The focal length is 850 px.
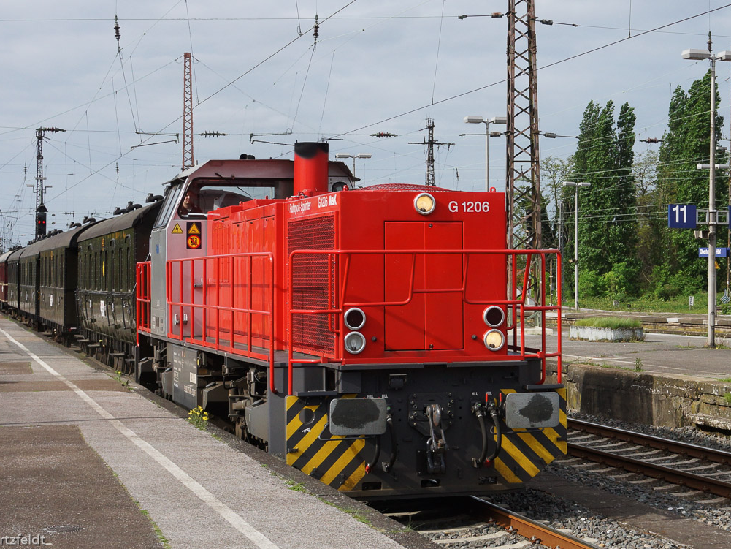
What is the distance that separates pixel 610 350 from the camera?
2040 cm

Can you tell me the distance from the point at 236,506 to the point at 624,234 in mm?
59600

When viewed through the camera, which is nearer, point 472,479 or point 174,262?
point 472,479

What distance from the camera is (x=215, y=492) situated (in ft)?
21.0

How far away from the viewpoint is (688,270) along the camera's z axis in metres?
56.4

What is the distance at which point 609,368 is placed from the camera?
14.4 metres

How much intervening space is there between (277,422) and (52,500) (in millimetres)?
1984

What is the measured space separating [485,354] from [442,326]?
1.49 ft

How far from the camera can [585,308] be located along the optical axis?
50.6m

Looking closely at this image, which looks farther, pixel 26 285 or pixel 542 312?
pixel 26 285

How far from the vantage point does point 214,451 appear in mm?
8111

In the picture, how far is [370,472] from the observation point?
6.98 m

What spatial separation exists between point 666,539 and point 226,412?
5.36 meters

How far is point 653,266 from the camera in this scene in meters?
71.5

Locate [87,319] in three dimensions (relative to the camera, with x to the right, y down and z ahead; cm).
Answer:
(-697, 114, 2127)

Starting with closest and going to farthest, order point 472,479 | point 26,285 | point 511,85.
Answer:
point 472,479 < point 511,85 < point 26,285

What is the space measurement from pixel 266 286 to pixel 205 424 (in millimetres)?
2196

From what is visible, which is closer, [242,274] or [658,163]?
[242,274]

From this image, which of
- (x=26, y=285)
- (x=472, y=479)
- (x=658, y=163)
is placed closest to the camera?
(x=472, y=479)

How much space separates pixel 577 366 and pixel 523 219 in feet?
25.8

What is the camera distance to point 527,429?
7.15 metres

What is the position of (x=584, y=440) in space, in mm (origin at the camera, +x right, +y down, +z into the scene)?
(3004, 2273, 11646)

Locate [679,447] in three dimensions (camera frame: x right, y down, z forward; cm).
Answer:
(388, 213, 1051)
